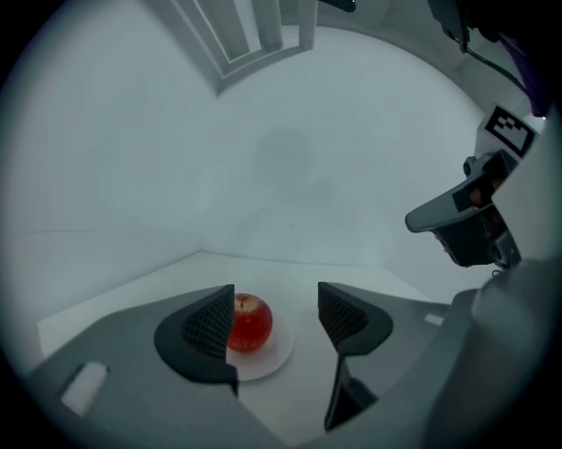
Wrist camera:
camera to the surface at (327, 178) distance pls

approximately 49.9 centimeters

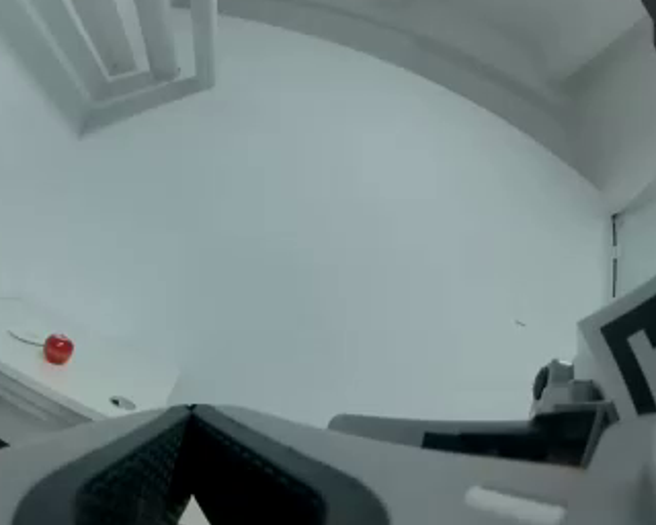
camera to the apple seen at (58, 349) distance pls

approximately 57.9 centimeters

